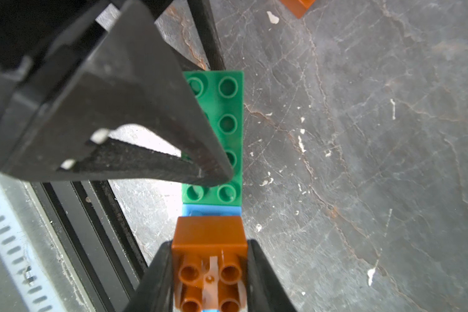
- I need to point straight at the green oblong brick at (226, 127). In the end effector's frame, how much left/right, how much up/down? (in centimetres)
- right: 0.8 centimetres, up: 4.3 centimetres
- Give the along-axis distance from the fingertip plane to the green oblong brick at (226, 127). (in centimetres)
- 3.1 centimetres
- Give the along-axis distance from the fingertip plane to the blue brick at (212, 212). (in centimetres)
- 1.7 centimetres
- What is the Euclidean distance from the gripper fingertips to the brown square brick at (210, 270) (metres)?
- 0.008 metres
